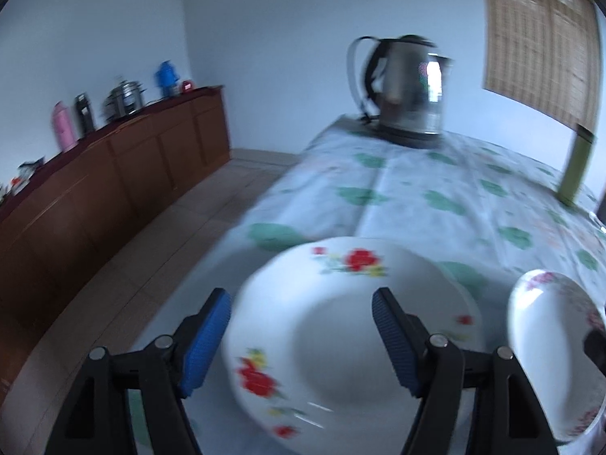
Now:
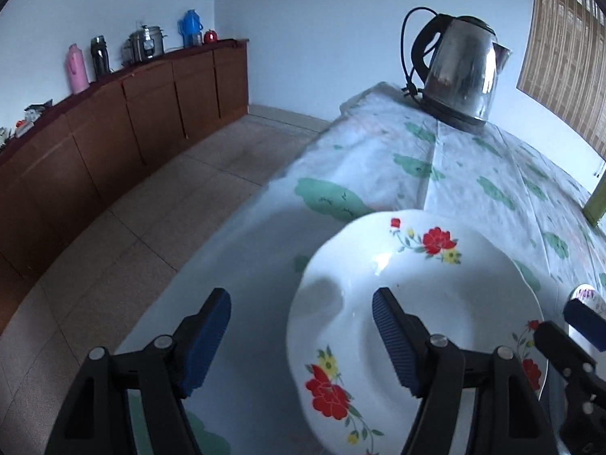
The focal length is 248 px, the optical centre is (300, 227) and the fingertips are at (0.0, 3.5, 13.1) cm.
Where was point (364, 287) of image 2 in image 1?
[292, 305]
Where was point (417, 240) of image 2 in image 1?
[341, 261]
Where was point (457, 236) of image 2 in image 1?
[383, 253]
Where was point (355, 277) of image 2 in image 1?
[282, 298]
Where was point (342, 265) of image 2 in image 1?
[270, 290]
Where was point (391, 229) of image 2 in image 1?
[315, 256]
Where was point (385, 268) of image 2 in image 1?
[311, 288]
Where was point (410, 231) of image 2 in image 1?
[334, 255]
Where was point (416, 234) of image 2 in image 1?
[340, 257]
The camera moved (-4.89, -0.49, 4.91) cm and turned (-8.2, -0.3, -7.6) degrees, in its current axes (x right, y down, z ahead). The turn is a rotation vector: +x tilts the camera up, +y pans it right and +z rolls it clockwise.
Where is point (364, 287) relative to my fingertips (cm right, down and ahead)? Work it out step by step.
In image 1: (292, 305)
Lens distortion: small
Without the rotation = (292, 305) rotated by (8.2, 0.3, 7.6) degrees = (286, 266)
Disparity in x = 286 - 364 = -78 px
Pixels from centre = 286 - 300 = -14 px
Depth = (focal length · move right - pixels from centre · move ahead) / disparity = (248 · (-4.89) - (-14) · 4.91) / (-78) = (-1212.72 - (-68.74)) / (-78) = -1143.98 / (-78) = 14.7 cm
Right of the camera ≈ 4.0 cm
Down from the camera ≈ 3.7 cm
From the fingertips = (right, down, depth) - fingertips = (4.0, 3.7, 14.7) - (0.0, 3.5, 13.1) = (4.0, 0.2, 1.6) cm
Would closing now pinch that exact spot? maybe
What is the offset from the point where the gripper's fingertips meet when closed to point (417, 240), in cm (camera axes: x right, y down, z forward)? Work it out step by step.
In image 1: (341, 261)
Lens distortion: too large to triangulate
Depth by eye ≈ 16.0 cm
Right of the camera ≈ 8.2 cm
Down from the camera ≈ 0.8 cm
From the fingertips = (right, down, depth) - fingertips = (8.2, 0.8, 16.0) - (0.0, 3.5, 13.1) = (8.2, -2.7, 2.9) cm
Would closing now pinch that exact spot? no
